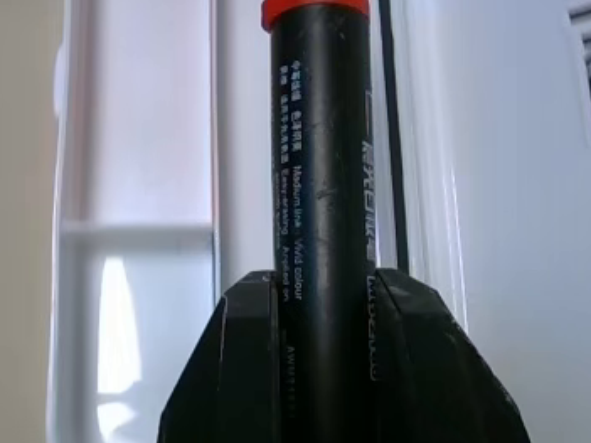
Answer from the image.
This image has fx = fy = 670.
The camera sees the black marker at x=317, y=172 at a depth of 11.2 cm.
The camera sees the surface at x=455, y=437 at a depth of 8.0 cm.
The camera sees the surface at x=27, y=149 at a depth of 17.1 cm.
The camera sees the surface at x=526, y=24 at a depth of 15.5 cm.
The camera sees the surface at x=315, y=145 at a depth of 11.3 cm.
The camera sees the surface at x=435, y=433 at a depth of 8.0 cm.
